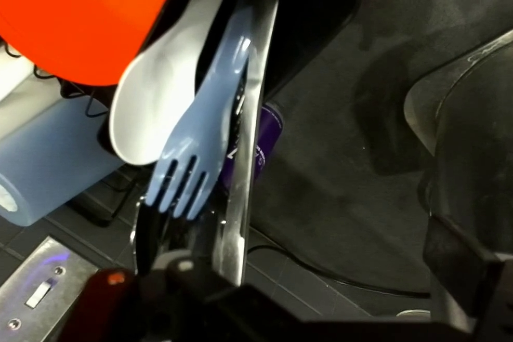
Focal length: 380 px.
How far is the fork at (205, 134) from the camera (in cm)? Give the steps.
Physical size: about 8.3 cm
Edges: (167, 211), (248, 49)
Size in the image = sqrt((248 - 167)^2 + (211 - 49)^2) = 181 px
Distance from the camera = focal length * physical size / size in the image = 380 * 8.3 / 181 = 17.4 cm
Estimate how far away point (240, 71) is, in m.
0.174
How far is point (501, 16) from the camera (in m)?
0.241
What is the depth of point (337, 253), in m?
0.504
